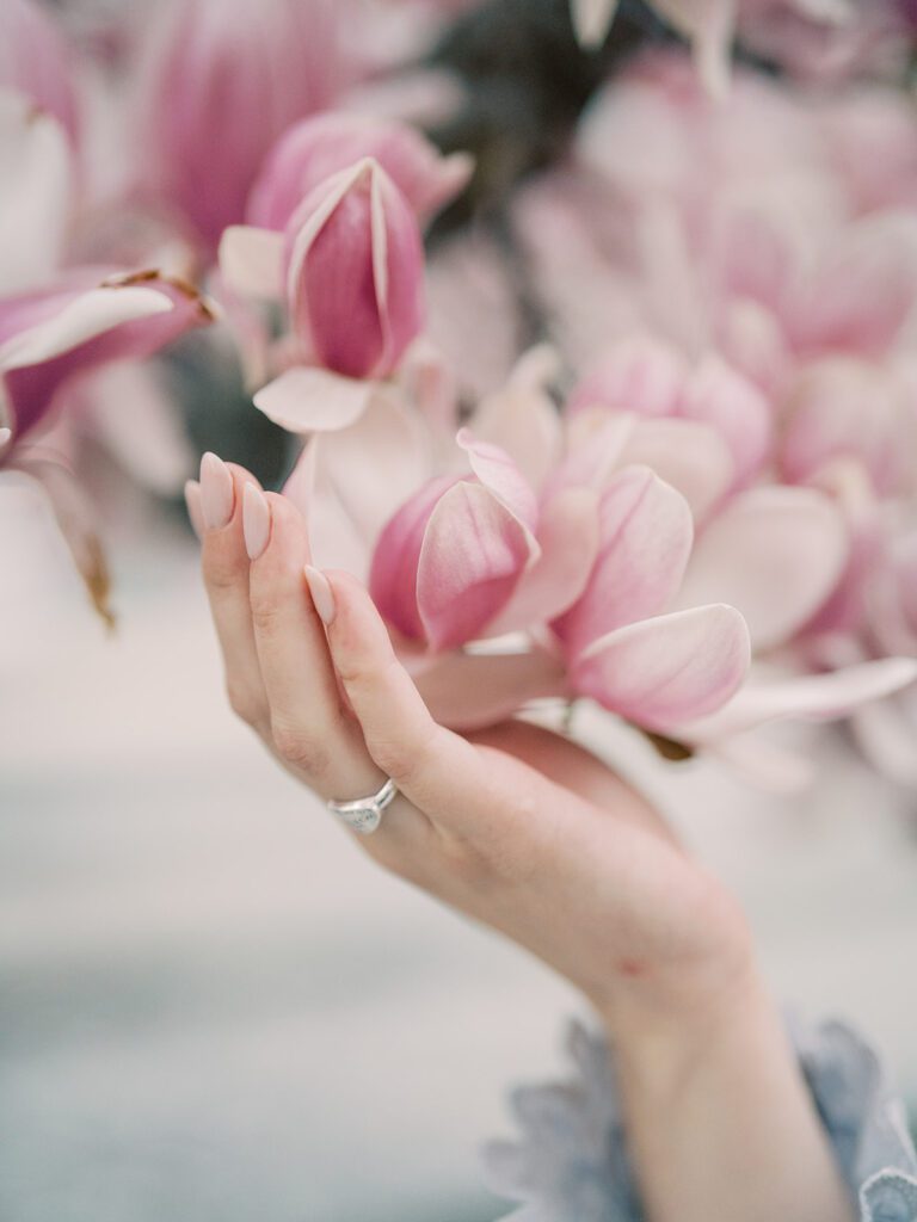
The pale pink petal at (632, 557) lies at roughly 16.7 in from the camera.
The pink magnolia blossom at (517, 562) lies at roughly 16.6 in from the camera.
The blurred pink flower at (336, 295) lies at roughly 17.1 in from the camera.
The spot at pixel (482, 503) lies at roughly 15.9 in from the camera.
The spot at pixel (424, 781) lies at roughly 16.6 in from the camera.
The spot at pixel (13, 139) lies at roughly 18.0 in from the camera.
